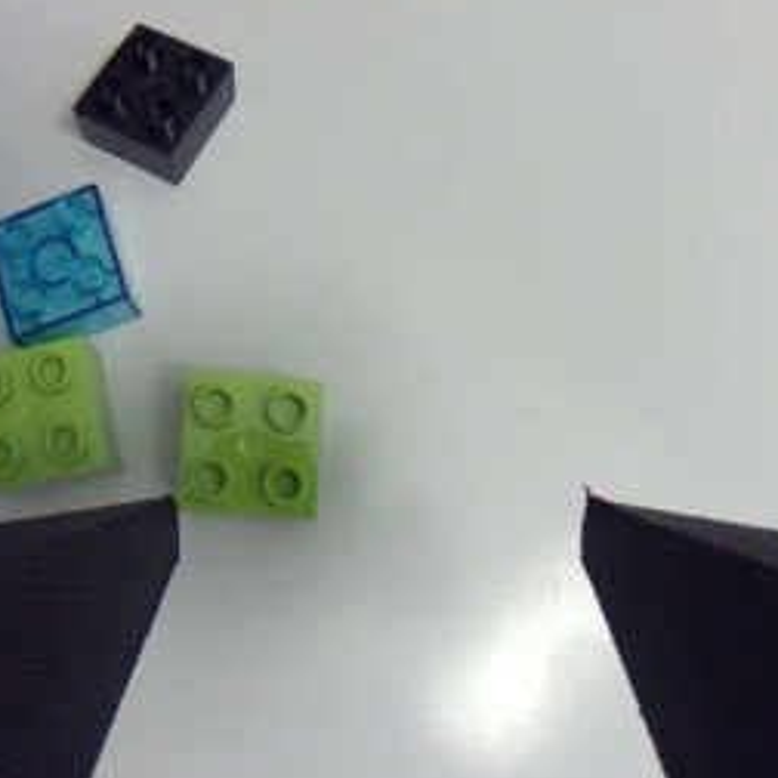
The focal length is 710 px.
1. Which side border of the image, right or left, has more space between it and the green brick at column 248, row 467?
Right
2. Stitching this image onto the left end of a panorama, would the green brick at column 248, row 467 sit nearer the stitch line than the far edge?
No
